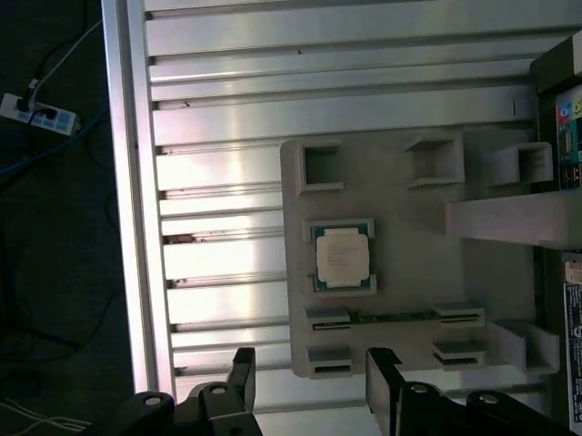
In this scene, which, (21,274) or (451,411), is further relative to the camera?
(21,274)

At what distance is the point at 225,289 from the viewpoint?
1.050 feet

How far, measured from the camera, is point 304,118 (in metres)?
0.316

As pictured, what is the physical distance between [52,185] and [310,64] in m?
1.122

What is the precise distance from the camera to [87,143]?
3.712 ft

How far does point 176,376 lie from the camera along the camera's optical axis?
0.324 meters

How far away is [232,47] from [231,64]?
15 millimetres

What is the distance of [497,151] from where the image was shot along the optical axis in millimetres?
311

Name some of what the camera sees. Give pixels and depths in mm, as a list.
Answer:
- cpu (343, 255): 298 mm
- long green memory stick (391, 316): 310 mm
- slatted metal counter (228, 119): 317 mm
- grey holder tray (409, 273): 313 mm

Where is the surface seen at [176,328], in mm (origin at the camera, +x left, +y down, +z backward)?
(101, 95, -323)

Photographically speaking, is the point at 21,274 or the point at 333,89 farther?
the point at 21,274

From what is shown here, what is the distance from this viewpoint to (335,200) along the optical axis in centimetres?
31.2

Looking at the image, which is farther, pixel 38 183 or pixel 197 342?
pixel 38 183

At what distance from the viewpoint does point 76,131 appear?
113.2 cm

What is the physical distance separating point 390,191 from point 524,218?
0.118 m

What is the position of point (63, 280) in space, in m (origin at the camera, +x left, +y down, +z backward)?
(0.724, 0.182, -1.142)

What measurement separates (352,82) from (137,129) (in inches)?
7.63

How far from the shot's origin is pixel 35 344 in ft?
3.767
